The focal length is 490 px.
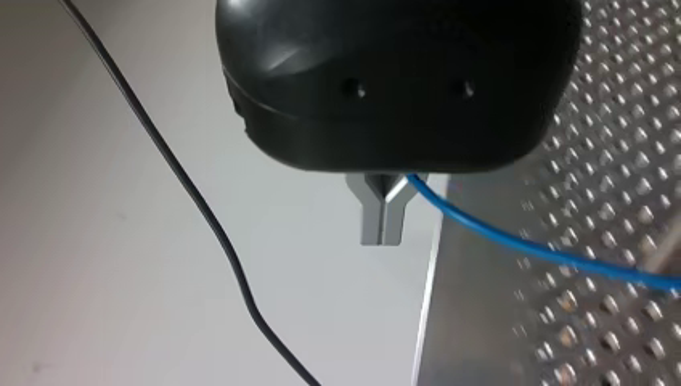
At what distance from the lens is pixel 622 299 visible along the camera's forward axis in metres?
0.26

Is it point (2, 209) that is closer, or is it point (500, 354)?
point (500, 354)

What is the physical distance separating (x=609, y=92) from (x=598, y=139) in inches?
1.68

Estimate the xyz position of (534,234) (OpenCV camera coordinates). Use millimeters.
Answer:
(111, 15, 289)

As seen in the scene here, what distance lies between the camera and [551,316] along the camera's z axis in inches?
10.28

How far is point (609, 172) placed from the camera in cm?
30.0

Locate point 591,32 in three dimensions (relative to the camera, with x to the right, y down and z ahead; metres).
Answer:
(0.184, -0.131, 0.367)

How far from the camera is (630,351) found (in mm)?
245

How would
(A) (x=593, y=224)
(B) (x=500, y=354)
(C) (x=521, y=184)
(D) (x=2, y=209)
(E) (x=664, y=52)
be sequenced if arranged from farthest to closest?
(D) (x=2, y=209), (E) (x=664, y=52), (C) (x=521, y=184), (A) (x=593, y=224), (B) (x=500, y=354)

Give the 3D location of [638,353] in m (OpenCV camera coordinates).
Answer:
(0.145, 0.072, 0.243)

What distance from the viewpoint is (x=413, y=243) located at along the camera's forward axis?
0.31m

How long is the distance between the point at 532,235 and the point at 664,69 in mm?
161

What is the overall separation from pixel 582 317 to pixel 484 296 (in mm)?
50

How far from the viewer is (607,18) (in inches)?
14.60

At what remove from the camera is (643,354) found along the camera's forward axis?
242 millimetres

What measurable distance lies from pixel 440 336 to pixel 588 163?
14.6 cm

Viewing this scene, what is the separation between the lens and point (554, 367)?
0.25 metres

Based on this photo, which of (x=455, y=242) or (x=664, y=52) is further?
(x=664, y=52)

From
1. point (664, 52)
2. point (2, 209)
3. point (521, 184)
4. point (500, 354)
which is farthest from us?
point (2, 209)

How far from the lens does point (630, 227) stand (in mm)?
279

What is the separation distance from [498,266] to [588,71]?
0.17 meters

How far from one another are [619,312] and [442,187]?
123mm

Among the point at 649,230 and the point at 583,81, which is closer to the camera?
the point at 649,230
